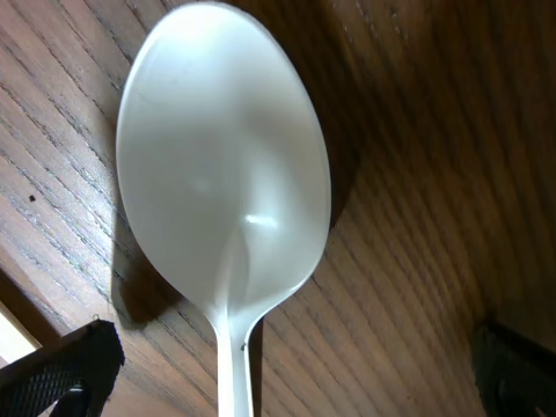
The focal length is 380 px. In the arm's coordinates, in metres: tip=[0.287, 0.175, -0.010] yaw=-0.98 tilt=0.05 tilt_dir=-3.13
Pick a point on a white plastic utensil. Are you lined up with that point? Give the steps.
White plastic utensil: at (222, 152)
Spot straight below the gripper: (287, 330)
Offset right in the picture ≈ -0.011 m
Offset up in the picture ≈ 0.053 m
Picture right, in the arm's axes = (cos(yaw), sin(yaw)) = (cos(-0.98), sin(-0.98)) = (0.557, -0.830)
Picture up, in the arm's axes = (-sin(yaw), cos(yaw)) = (0.830, 0.557)
Move = offset right * picture right + offset up * picture up = -0.011 * (0.557, -0.830) + 0.053 * (0.830, 0.557) = (0.038, 0.039) m
New position = tip + move = (0.287, 0.175) + (0.038, 0.039) = (0.325, 0.214) m
Distance to move = sqrt(0.038^2 + 0.039^2) = 0.054 m
Lined up (within 0.02 m)? 0.054 >= 0.02, so no
